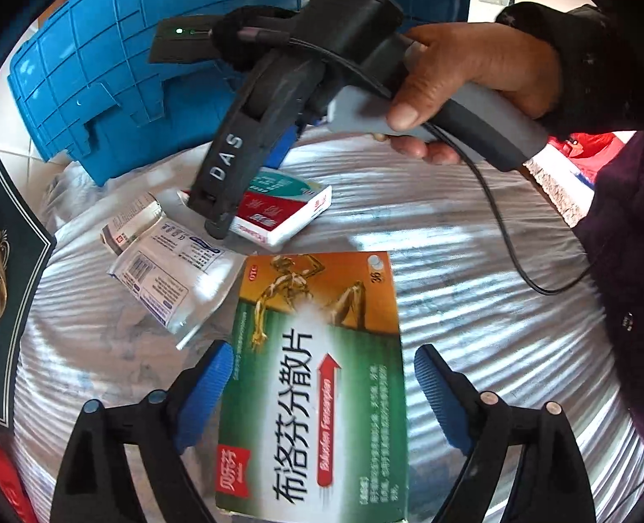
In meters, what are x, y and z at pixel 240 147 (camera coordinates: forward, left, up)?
(0.096, 0.034, 0.048)

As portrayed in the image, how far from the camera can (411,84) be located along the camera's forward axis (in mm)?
78

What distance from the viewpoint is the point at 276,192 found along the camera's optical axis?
18.5 cm

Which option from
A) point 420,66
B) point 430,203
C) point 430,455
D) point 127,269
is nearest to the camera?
point 420,66

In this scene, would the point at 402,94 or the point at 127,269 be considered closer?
the point at 402,94

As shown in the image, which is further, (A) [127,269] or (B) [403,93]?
(A) [127,269]

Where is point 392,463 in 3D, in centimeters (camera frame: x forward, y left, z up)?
(8.5, -3.2, -9.0)

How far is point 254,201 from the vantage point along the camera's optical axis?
0.18m

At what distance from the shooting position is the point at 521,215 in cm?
20.8

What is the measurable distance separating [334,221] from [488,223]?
143 millimetres

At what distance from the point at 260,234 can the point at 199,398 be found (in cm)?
11.0

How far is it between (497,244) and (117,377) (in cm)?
31.5

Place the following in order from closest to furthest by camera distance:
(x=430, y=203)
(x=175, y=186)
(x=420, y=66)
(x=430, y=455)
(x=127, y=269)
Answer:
(x=420, y=66), (x=430, y=455), (x=127, y=269), (x=430, y=203), (x=175, y=186)

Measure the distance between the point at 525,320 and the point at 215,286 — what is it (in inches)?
8.58

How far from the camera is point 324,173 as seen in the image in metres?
0.24

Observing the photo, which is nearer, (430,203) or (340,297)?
(340,297)

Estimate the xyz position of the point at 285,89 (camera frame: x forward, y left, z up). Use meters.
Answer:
(0.079, 0.013, 0.064)

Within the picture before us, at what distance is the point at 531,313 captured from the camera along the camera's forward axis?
0.14 m

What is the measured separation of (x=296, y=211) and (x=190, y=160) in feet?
0.57

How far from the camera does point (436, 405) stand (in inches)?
3.23

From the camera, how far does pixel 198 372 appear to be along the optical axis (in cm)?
8.3

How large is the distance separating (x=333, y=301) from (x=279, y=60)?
117 millimetres

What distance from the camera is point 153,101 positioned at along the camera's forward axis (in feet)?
0.63
